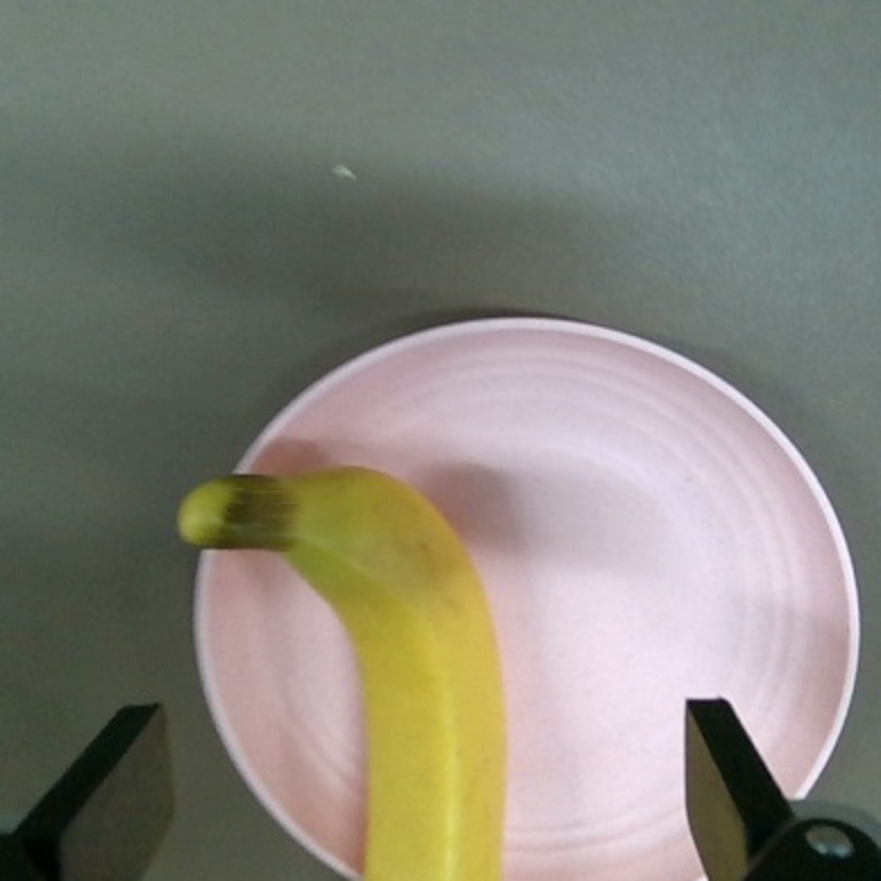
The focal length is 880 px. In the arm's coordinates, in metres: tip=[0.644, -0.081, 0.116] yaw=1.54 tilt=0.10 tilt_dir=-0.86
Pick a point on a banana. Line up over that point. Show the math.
Banana: at (368, 541)
Going straight down, the gripper lands at: (469, 555)
Gap right in the picture ≈ -0.023 m
Gap up in the picture ≈ 0.012 m
Picture right, in the arm's axes = (cos(yaw), sin(yaw)) = (cos(1.54), sin(1.54)) = (0.031, 1.000)
Picture up, in the arm's axes = (-sin(yaw), cos(yaw)) = (-1.000, 0.031)
Move = gap right × picture right + gap up × picture up = -0.023 × (0.031, 1.000) + 0.012 × (-1.000, 0.031) = (-0.013, -0.023) m
New position = tip + move = (0.644, -0.081) + (-0.013, -0.023) = (0.631, -0.104) m
Distance to move = √((-0.013)² + (-0.023)²) = 0.026 m
Lined up before the move (within 0.02 m)? 0.026 ≥ 0.02, so no
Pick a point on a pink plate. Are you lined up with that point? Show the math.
Pink plate: at (655, 541)
Going straight down, the gripper lands at: (469, 555)
Gap right in the picture ≈ 0.055 m
Gap up in the picture ≈ -0.003 m
Picture right, in the arm's axes = (cos(yaw), sin(yaw)) = (cos(1.54), sin(1.54)) = (0.031, 1.000)
Picture up, in the arm's axes = (-sin(yaw), cos(yaw)) = (-1.000, 0.031)
Move = gap right × picture right + gap up × picture up = 0.055 × (0.031, 1.000) + (-0.003) × (-1.000, 0.031) = (0.005, 0.055) m
New position = tip + move = (0.644, -0.081) + (0.005, 0.055) = (0.649, -0.026) m
Distance to move = √(0.005² + 0.055²) = 0.055 m
Lined up (within 0.02 m)? 0.055 ≥ 0.02, so no
